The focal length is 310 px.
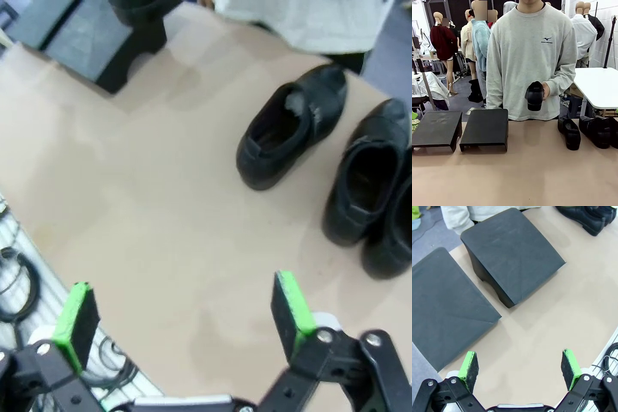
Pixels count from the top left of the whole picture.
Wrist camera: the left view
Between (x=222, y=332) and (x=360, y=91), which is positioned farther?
(x=360, y=91)

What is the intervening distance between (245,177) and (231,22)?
38.2 centimetres

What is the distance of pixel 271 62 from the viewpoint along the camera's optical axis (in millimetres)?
528

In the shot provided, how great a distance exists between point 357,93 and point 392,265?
12.20 inches

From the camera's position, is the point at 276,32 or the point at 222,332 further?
the point at 276,32

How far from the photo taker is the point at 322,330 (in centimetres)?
9.0

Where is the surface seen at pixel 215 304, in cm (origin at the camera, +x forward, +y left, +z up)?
(40.9, -1.4, -13.3)

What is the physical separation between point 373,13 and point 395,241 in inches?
15.69

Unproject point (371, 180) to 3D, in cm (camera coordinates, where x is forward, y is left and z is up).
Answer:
(40.1, -23.7, 3.7)

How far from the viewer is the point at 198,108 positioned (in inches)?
20.38

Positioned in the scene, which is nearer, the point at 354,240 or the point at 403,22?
the point at 354,240

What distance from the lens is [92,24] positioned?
0.540m

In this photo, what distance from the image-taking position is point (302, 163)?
45.4 cm

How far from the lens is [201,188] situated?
46.8 centimetres

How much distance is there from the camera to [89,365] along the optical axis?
1.762 feet

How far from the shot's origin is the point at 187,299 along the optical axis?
41.7 centimetres

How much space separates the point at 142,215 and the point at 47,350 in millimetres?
394
